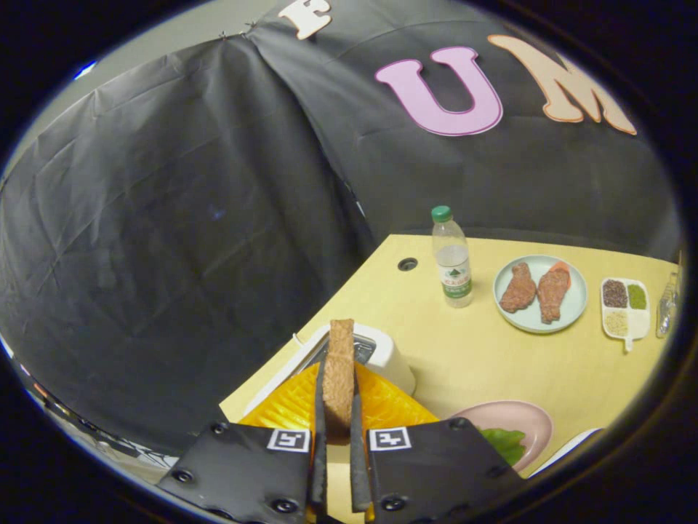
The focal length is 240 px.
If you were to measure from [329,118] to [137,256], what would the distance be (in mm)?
742

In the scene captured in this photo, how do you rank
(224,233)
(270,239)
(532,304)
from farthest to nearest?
(270,239) → (224,233) → (532,304)

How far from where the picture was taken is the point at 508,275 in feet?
1.366

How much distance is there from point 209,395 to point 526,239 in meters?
1.184

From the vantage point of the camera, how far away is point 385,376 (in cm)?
23.5

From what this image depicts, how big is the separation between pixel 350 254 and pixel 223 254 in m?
0.446

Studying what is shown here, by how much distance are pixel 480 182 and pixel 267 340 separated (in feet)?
2.820

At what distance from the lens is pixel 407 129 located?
0.534 metres

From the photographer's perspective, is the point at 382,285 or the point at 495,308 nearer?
the point at 495,308

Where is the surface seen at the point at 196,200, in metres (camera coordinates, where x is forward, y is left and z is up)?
(0.559, 0.431, 0.207)

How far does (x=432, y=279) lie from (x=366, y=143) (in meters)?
0.487

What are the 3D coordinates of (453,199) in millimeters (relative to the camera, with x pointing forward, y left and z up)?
(618, -300, 209)

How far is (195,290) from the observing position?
23.31 inches

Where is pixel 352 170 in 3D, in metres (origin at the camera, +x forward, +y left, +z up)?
(0.742, -0.013, 0.349)

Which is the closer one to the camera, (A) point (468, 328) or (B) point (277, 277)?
(A) point (468, 328)

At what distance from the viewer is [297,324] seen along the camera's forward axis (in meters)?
0.800

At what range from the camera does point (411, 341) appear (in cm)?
41.9

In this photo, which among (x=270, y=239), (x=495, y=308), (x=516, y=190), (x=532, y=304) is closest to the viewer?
(x=532, y=304)

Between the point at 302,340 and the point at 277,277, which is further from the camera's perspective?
the point at 277,277

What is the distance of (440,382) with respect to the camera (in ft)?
1.048

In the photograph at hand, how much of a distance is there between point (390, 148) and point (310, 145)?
0.868ft

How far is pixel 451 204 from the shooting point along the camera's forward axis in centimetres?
63.6

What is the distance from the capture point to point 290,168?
688 mm
